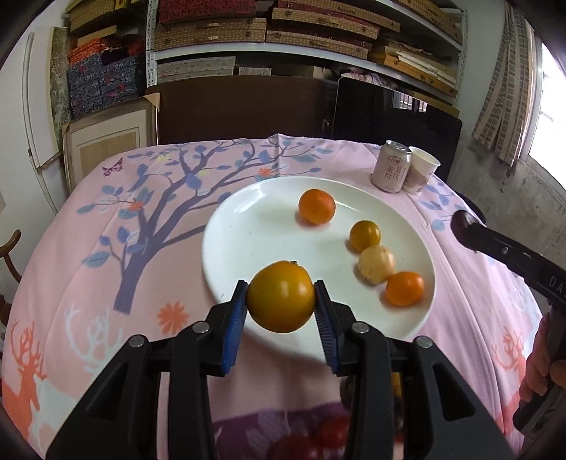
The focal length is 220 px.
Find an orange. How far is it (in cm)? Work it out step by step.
Pixel: (316, 211)
Opposite edges: (298, 203), (335, 212)
Size in the image = √((335 − 298)² + (212 − 203)²) = 38 px
True size ≈ 4.6 cm
Depth = focal length × true size / size in the image = 220 × 4.6 / 38 = 26.6 cm
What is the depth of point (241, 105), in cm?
90.1
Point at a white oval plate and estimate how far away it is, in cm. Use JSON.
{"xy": [247, 243], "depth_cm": 24.0}
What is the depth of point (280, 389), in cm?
14.0
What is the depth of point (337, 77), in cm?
95.6
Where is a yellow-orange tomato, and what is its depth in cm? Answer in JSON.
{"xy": [281, 295], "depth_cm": 9.9}
